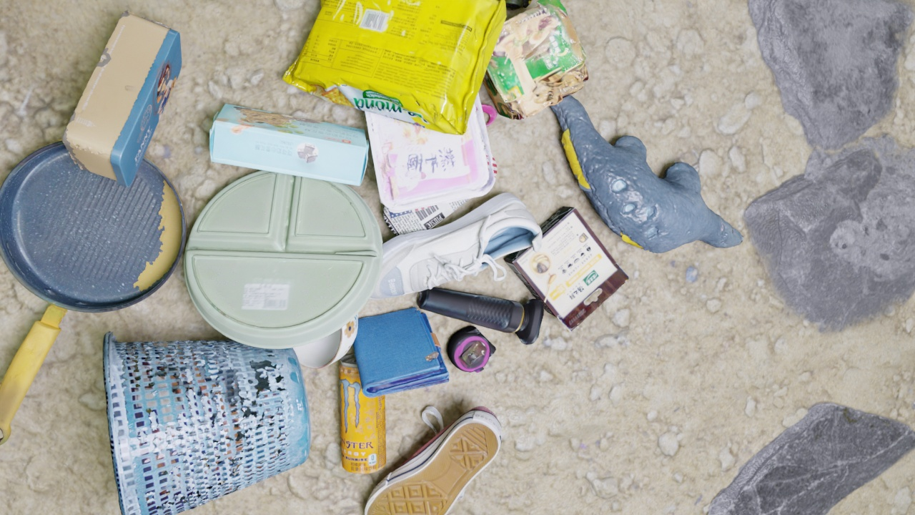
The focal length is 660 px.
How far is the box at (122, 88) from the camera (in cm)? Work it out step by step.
Endpoints: (155, 23), (92, 173)
Physical size ≈ 17.4 cm
Size in the image = √((155 - 92)² + (173 - 23)²) = 163 px
Depth = focal length · physical size / size in the image = 660 · 17.4 / 163 = 70.5 cm
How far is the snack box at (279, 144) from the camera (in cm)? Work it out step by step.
Endpoints: (209, 131), (367, 157)
Physical size ≈ 18.9 cm
Size in the image = √((367 - 209)² + (157 - 131)²) = 160 px
Depth = focal length · physical size / size in the image = 660 · 18.9 / 160 = 78.0 cm
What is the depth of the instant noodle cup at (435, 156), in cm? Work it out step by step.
Endpoints: (373, 164), (489, 142)
Physical size ≈ 14.3 cm
Size in the image = √((489 - 373)² + (164 - 142)²) = 118 px
Depth = focal length · physical size / size in the image = 660 · 14.3 / 118 = 80.0 cm
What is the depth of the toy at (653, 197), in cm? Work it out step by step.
Endpoints: (560, 135), (742, 241)
Physical size ≈ 28.4 cm
Size in the image = √((742 - 560)² + (241 - 135)²) = 211 px
Depth = focal length · physical size / size in the image = 660 · 28.4 / 211 = 88.8 cm
